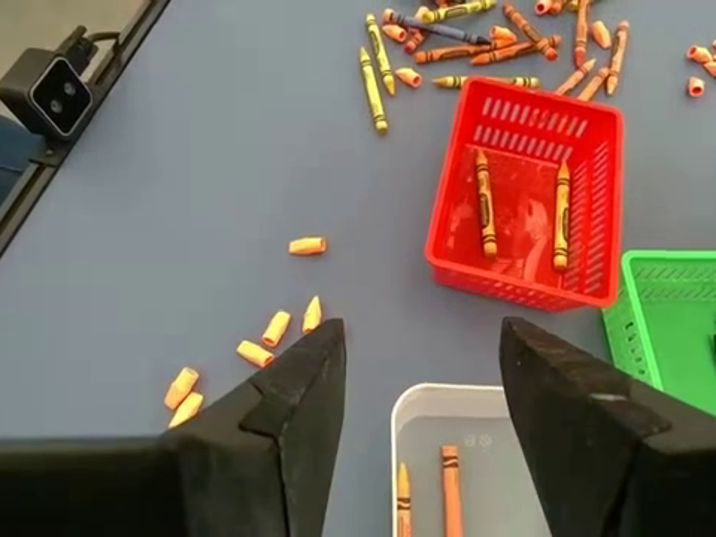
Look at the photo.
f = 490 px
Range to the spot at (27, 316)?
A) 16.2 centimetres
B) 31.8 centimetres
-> B) 31.8 centimetres
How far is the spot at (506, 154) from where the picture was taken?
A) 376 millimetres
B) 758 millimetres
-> A) 376 millimetres
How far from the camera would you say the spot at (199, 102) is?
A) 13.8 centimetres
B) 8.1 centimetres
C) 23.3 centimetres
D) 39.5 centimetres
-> D) 39.5 centimetres
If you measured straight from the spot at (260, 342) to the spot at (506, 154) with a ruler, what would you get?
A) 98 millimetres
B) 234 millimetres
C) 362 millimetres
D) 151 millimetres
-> B) 234 millimetres
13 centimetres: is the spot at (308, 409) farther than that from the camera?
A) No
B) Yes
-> A) No
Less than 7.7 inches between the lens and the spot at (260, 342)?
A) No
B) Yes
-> A) No
